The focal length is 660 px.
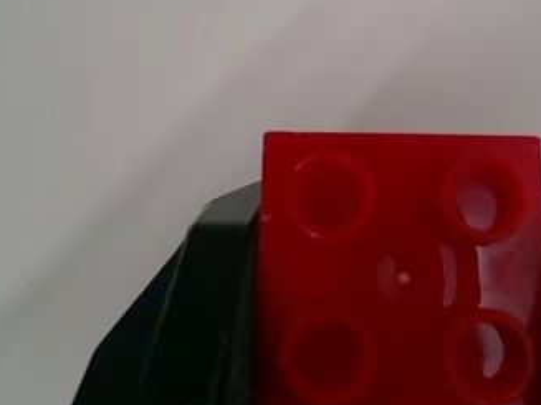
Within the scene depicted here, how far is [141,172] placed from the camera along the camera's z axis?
14.9 centimetres

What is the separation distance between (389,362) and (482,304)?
0.040 ft

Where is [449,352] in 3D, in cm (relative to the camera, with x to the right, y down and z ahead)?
(1.9, 1.6, 7.0)

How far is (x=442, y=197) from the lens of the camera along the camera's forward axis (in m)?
0.073

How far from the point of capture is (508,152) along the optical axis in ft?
0.240

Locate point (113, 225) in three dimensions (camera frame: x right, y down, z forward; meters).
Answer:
(-0.034, 0.005, 0.146)

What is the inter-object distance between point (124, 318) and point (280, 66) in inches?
3.75

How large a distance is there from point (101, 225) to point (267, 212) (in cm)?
8.0

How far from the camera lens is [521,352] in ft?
0.226

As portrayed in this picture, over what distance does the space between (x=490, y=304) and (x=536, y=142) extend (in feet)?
0.065

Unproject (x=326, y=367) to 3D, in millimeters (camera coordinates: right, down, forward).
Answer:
(6, 18, 72)

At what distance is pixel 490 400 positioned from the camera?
0.069m

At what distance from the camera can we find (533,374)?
0.069 metres

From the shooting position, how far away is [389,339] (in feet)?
0.238

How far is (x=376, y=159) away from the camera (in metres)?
0.075

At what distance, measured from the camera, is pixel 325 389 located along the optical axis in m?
0.072
